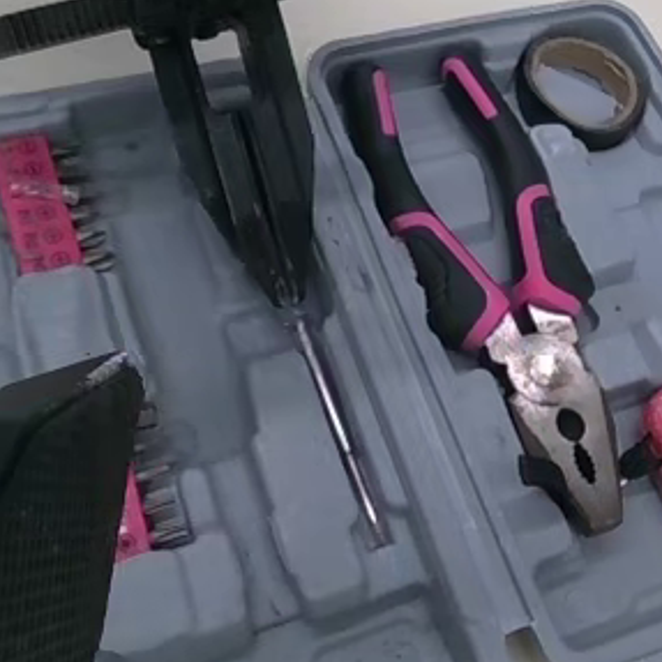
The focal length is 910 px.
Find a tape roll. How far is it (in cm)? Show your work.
Position in the image: (577, 86)
Endpoints: (520, 63), (640, 116)
Apparent size = √((640 − 520)² + (116 − 63)²) = 131 px
True size ≈ 4.3 cm
Distance from the camera = focal length × true size / apparent size = 910 × 4.3 / 131 = 29.9 cm
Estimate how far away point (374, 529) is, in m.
0.219
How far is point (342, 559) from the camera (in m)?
0.214
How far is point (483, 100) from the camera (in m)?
0.278
